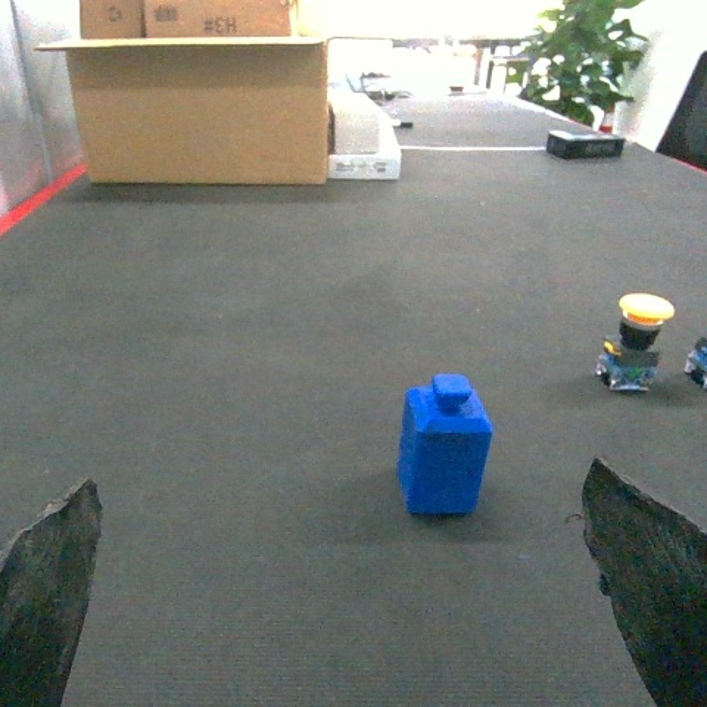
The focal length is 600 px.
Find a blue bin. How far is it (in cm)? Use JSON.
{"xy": [445, 423], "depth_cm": 35.8}
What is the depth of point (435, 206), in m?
1.00
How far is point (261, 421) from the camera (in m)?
0.48
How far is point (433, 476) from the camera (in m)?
0.37
